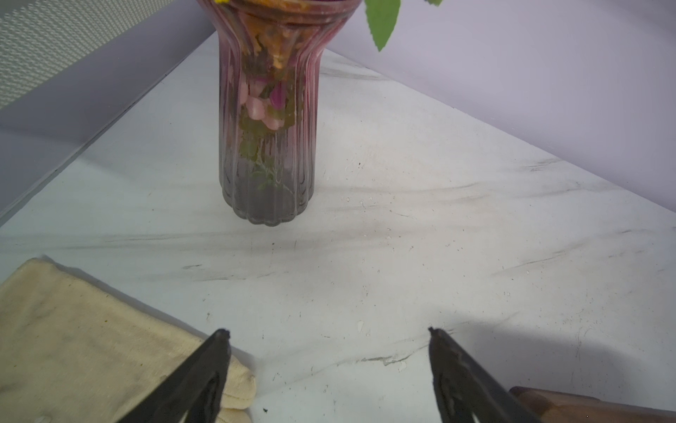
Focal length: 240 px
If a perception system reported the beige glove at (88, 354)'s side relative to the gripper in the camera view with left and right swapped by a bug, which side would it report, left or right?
Right
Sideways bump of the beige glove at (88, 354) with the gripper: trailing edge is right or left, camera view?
Right
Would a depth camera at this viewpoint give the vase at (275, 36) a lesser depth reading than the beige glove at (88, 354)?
Yes
